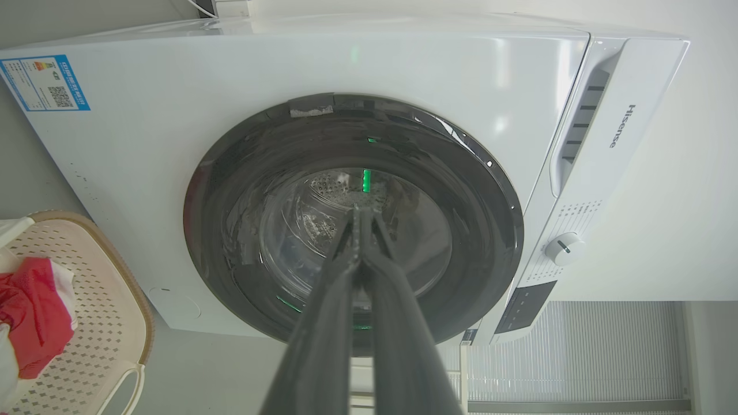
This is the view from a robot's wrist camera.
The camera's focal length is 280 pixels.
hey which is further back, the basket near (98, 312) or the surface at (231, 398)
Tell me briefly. The surface at (231, 398) lies farther out.
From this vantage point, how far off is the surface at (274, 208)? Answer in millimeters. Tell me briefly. 425 millimeters or so.
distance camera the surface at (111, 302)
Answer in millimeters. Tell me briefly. The surface at (111, 302) sits about 430 millimeters away.
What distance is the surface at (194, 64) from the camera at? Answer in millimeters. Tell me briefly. About 324 millimeters from the camera.
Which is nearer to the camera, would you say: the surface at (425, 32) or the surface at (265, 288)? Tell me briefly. The surface at (425, 32) is closest.
